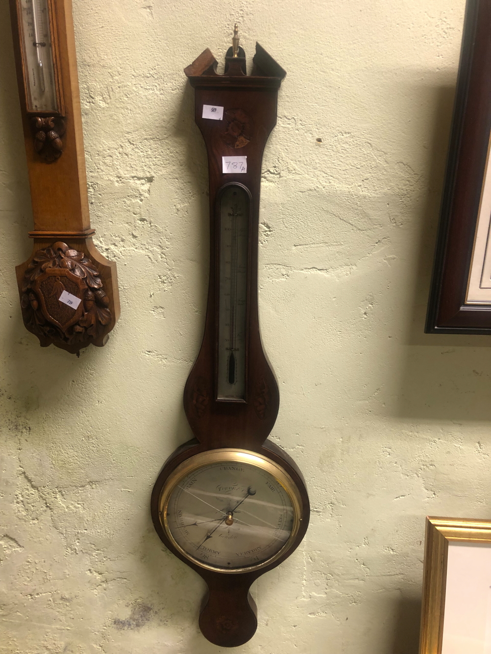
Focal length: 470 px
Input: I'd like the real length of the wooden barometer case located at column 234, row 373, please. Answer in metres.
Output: about 0.950 m
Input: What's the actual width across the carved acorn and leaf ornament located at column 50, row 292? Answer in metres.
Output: about 0.148 m
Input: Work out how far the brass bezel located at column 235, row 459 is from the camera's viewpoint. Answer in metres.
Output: about 0.728 m
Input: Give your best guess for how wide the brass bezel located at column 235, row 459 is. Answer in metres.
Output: about 0.220 m
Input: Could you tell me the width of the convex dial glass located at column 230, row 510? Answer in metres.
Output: about 0.192 m
